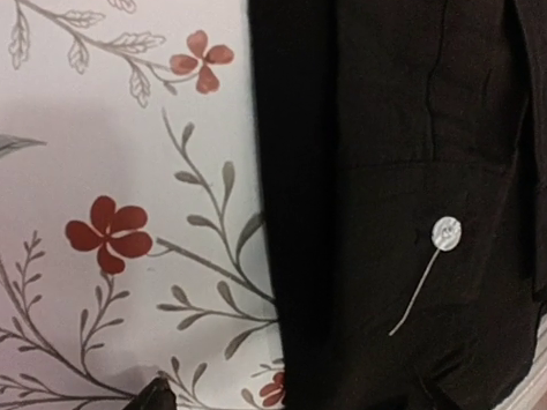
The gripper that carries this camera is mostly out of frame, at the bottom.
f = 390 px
What translation, sideways and vertical only, points the jaws at the black cloth at pixel (418, 51), in inches? Right by 1.5 inches; up by 3.2 inches
What translation, sideways and vertical only, points the jaws at the white button at pixel (447, 230), in inches? Right by 2.1 inches; up by 0.9 inches
Along the tool's pointing axis, how far past the tip is the white button at pixel (447, 230), in inches? 1.8 inches
Going 4.4 inches along the direction the fingers point: short of the black cloth at pixel (418, 51) still? No
